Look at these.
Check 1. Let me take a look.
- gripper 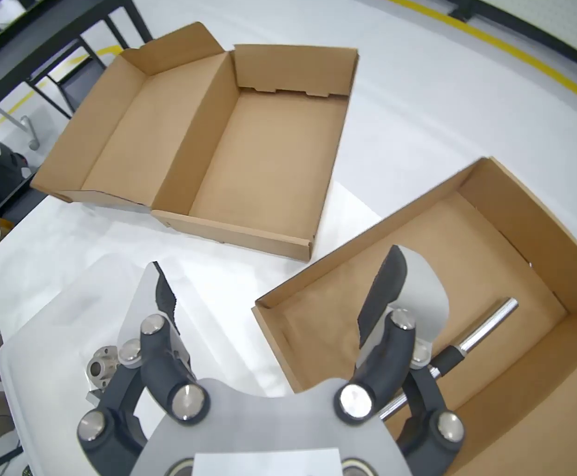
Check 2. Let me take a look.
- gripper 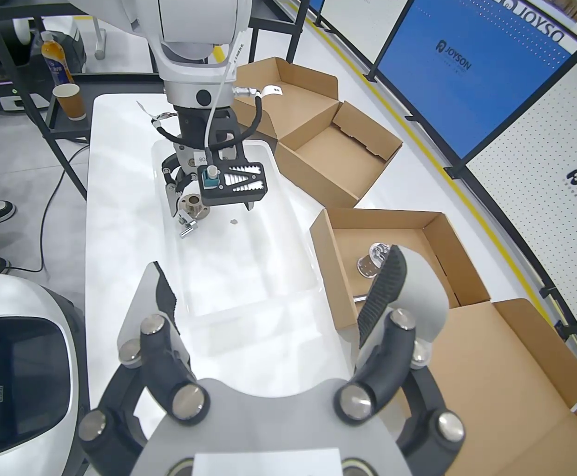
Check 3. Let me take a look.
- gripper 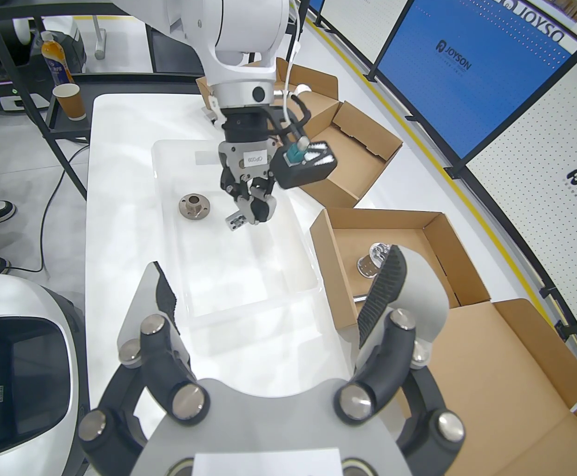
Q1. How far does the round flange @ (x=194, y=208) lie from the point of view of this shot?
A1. Around 15.2 inches.

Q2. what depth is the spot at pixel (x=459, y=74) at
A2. Somewhere near 55.1 inches.

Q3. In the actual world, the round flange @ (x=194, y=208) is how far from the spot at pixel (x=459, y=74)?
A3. About 77.4 inches apart.

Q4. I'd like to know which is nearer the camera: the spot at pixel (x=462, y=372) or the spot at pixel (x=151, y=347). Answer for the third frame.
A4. The spot at pixel (x=151, y=347) is closer.

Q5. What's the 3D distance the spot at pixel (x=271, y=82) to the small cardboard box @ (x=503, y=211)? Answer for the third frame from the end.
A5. Roughly 16.1 inches in a straight line.

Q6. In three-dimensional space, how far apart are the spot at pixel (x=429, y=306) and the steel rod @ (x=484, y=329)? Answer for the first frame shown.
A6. About 9.4 inches.

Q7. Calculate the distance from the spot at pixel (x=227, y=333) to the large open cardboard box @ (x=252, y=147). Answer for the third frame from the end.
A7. About 11.3 inches apart.

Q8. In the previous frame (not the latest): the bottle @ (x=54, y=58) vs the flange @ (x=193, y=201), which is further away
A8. I think the bottle.

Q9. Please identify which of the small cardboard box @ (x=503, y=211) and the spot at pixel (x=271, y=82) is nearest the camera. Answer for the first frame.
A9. The small cardboard box @ (x=503, y=211), it seems.

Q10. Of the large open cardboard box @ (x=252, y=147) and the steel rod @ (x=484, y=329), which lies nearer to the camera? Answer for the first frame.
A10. The steel rod sits closer.

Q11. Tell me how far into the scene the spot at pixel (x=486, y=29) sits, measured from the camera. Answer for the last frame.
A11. Roughly 46.0 inches.

